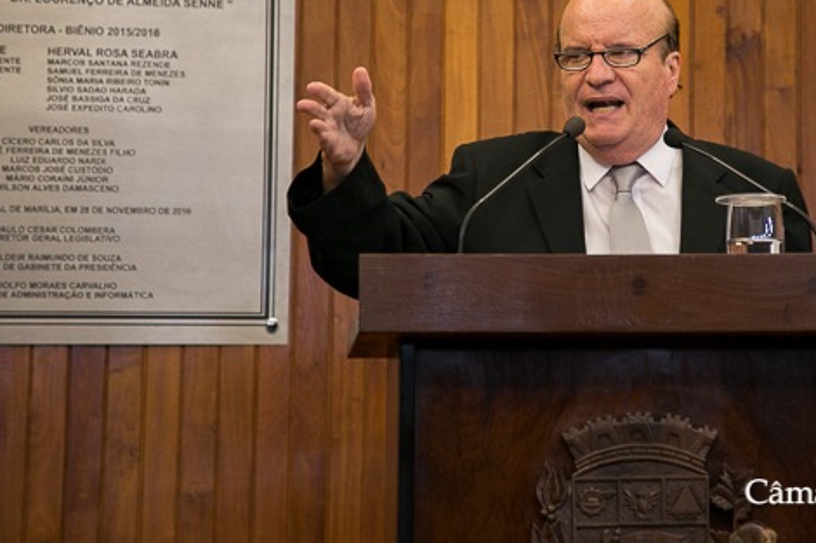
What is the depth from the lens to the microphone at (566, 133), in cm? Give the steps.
Edges: (580, 117), (457, 240)
Actual size parallel to the image plane: about 28.4 cm
Size in the image = sqrt((580 - 457)^2 + (240 - 117)^2) = 174 px
Focal length: about 1810 px
Depth = focal length * actual size / size in the image = 1810 * 28.4 / 174 = 295.4 cm
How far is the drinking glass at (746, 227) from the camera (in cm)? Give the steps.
Edges: (716, 201), (784, 201)
Actual size parallel to the image plane: about 10.6 cm
Size in the image = 784 - 716 = 68 px
Depth = focal length * actual size / size in the image = 1810 * 10.6 / 68 = 282.1 cm
